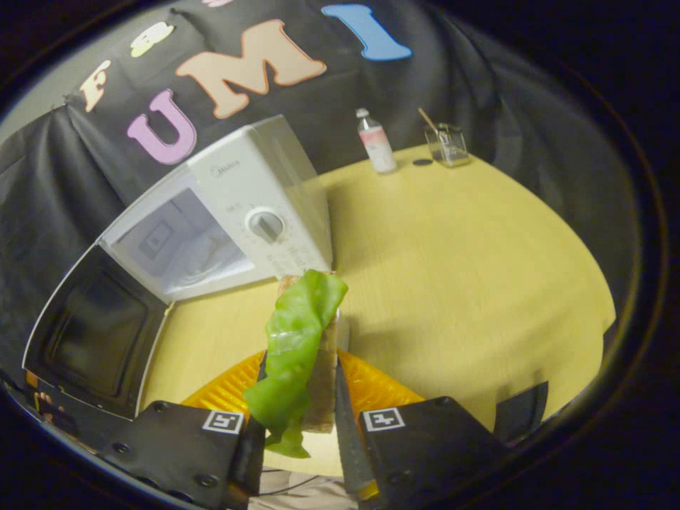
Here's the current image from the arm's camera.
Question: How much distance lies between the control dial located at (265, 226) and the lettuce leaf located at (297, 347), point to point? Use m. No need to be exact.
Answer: About 0.20 m.

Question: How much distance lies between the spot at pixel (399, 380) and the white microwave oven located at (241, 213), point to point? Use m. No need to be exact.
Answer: About 0.27 m.

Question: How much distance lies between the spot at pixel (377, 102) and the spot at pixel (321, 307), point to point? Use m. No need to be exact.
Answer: About 0.63 m.

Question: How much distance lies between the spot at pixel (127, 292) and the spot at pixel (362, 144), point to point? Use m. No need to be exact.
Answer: About 0.73 m.

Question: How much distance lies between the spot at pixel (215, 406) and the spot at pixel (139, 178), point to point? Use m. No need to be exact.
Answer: About 0.98 m.

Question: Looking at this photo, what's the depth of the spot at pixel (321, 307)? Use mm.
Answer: About 121 mm.

